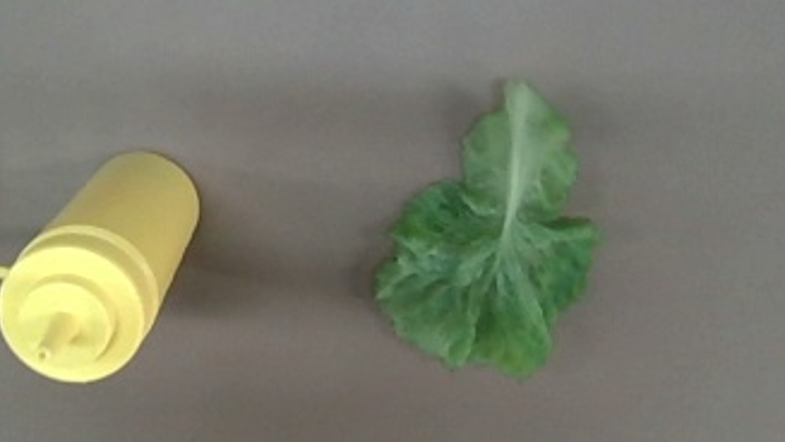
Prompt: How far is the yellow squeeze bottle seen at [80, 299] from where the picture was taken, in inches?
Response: about 14.6 inches

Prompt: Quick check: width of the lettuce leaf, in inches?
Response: about 4.3 inches

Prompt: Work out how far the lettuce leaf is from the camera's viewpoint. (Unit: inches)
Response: about 20.6 inches

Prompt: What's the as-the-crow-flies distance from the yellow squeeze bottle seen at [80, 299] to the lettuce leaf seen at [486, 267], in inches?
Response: about 9.6 inches

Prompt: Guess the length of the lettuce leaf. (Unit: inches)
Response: about 6.1 inches

